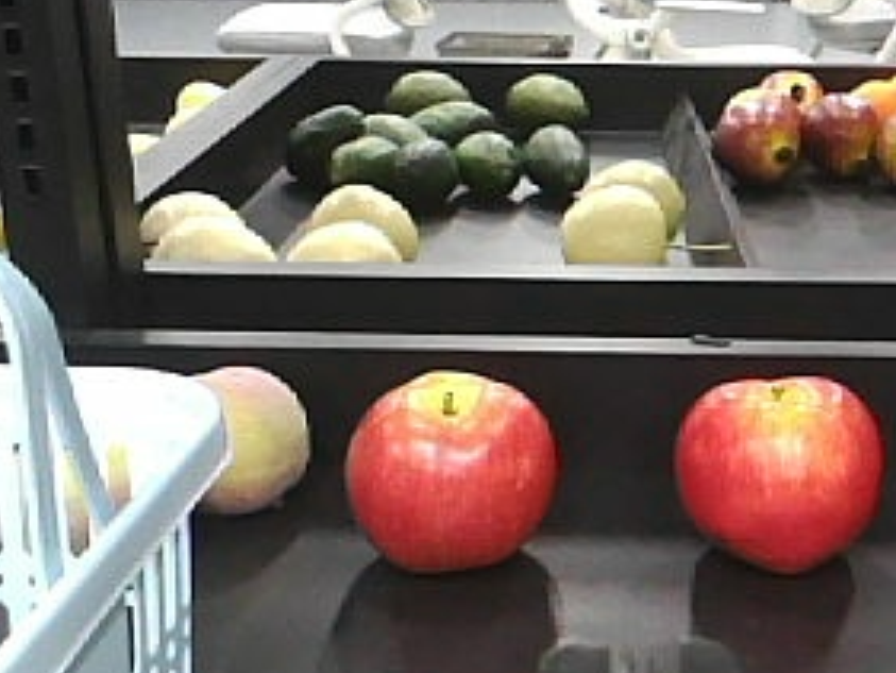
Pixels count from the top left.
Query: Suppose the camera sits at the origin with axes x forward, y left, z up. Where, in cm, is the bright red apple?
Result: (69.9, 8.3, -4.6)
